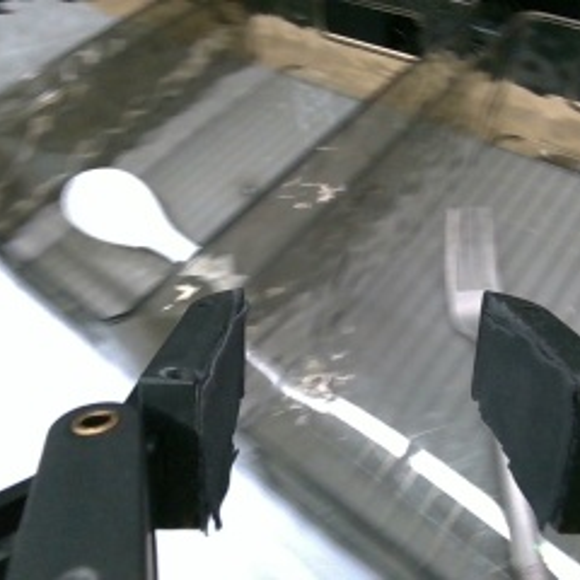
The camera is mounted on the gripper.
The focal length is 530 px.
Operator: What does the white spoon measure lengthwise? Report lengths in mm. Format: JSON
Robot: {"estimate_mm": 68}
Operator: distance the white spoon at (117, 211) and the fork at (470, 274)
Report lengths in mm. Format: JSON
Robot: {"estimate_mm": 198}
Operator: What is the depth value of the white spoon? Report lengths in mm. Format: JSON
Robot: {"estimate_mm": 301}
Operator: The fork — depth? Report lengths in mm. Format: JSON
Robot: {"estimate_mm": 264}
